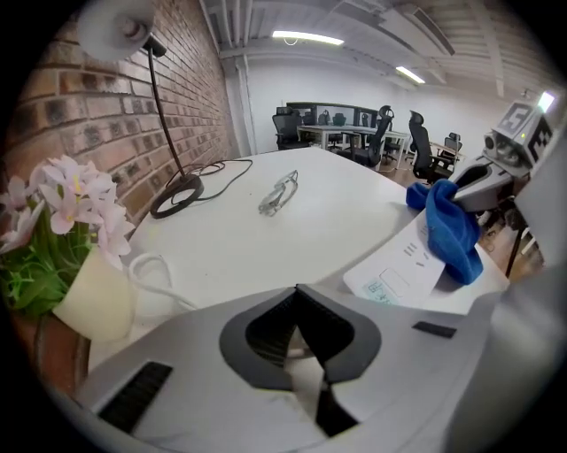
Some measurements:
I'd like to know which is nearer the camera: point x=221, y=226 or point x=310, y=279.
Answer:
That's point x=310, y=279.
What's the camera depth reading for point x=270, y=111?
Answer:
The camera is 269 centimetres from point x=270, y=111.
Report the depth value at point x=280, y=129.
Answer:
It's roughly 234 centimetres from the lens.
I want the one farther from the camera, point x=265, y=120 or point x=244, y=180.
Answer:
Farther: point x=265, y=120
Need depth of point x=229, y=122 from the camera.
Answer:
Somewhere near 214 centimetres.
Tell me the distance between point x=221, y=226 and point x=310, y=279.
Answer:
roughly 15 centimetres
